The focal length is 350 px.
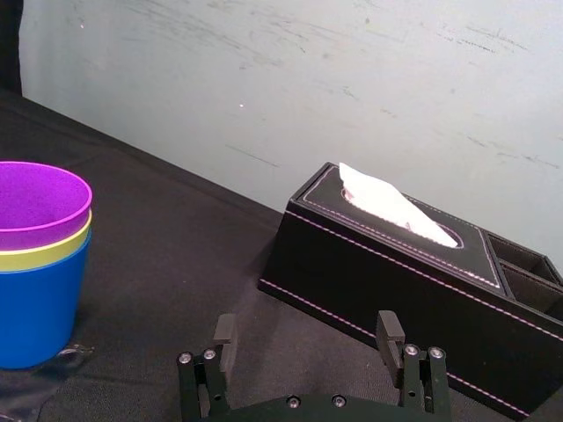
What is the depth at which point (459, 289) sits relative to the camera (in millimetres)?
248

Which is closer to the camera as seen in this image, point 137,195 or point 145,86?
point 137,195

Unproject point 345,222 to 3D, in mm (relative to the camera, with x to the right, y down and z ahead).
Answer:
(46, 5, 263)

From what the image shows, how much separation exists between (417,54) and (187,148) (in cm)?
48.7

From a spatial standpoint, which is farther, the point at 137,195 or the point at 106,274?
the point at 137,195

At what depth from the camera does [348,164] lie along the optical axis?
64.9cm

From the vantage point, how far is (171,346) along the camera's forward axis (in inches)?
9.37

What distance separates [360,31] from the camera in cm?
56.1

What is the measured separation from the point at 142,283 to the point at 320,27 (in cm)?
51.1

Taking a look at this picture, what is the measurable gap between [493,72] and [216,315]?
1.744 ft

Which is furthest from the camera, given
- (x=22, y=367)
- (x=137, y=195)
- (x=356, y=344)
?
(x=137, y=195)

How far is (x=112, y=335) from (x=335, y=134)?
511mm

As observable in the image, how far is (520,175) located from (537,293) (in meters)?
0.343

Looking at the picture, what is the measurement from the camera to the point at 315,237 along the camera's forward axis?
0.273 metres

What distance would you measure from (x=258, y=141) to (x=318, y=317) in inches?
18.44

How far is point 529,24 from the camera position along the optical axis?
1.583 feet

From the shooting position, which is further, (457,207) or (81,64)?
(81,64)

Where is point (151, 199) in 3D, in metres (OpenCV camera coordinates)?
(-0.148, -0.019, 0.384)

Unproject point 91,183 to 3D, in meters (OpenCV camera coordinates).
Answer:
(-0.209, -0.036, 0.373)

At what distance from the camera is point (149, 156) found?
0.467m

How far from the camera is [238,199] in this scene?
445 millimetres

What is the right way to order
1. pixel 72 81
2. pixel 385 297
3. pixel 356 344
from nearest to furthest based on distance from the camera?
pixel 385 297 < pixel 356 344 < pixel 72 81

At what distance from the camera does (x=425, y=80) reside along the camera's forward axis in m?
0.553
